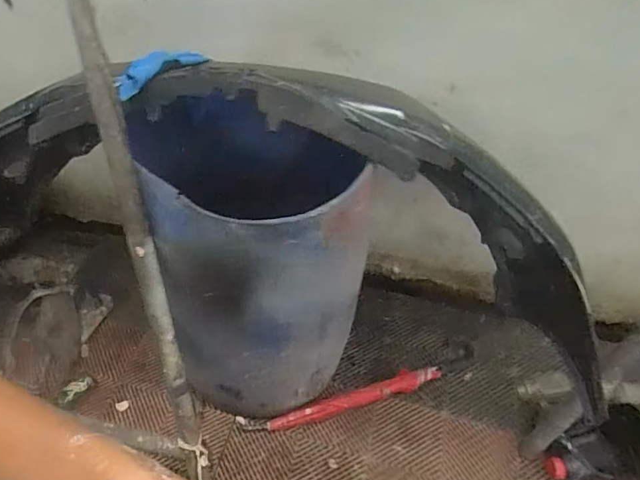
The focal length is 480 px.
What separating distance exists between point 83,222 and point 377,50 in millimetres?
1485

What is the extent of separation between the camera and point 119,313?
5.715ft

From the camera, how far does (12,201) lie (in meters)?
1.406

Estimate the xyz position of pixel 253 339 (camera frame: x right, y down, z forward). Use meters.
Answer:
(-0.155, 0.226, 1.081)

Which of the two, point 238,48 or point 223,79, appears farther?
point 238,48

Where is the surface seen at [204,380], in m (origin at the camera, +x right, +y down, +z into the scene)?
(-0.316, 0.383, 1.280)

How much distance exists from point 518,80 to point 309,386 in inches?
40.02

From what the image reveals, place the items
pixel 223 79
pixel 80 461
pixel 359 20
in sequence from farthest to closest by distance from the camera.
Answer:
pixel 359 20 > pixel 223 79 > pixel 80 461

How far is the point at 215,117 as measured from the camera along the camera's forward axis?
3.252 ft

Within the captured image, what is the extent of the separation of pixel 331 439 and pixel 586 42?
4.135ft

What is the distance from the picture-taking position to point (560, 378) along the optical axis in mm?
1541

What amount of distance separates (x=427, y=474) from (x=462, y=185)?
0.814 metres

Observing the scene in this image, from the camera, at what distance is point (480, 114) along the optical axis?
4.875ft

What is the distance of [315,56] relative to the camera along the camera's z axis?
1344 millimetres

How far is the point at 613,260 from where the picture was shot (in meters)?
1.734

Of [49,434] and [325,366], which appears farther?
[325,366]

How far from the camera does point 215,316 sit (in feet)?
3.381

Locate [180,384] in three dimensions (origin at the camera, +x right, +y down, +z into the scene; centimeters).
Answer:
(-31.2, 32.2, 103.9)

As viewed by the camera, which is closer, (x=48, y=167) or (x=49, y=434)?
(x=49, y=434)

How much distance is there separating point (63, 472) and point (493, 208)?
1.191 m

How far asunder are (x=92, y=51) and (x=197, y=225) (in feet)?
1.192

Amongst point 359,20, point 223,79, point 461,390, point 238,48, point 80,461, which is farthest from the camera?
point 461,390

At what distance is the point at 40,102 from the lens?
105.5 cm
